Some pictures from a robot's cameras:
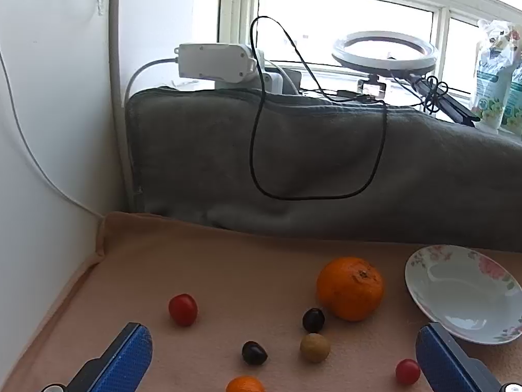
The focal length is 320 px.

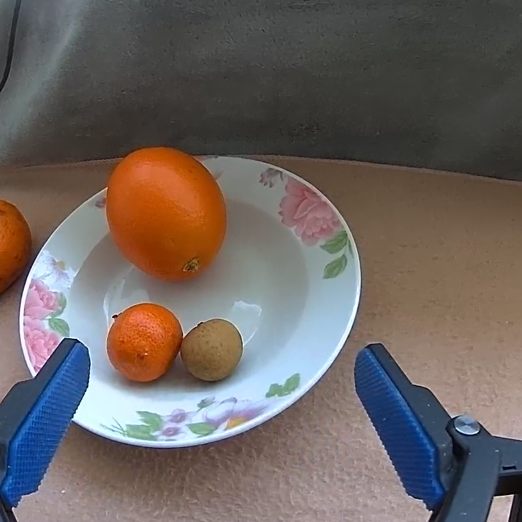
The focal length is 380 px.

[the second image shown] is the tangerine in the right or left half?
Left

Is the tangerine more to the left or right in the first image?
Right

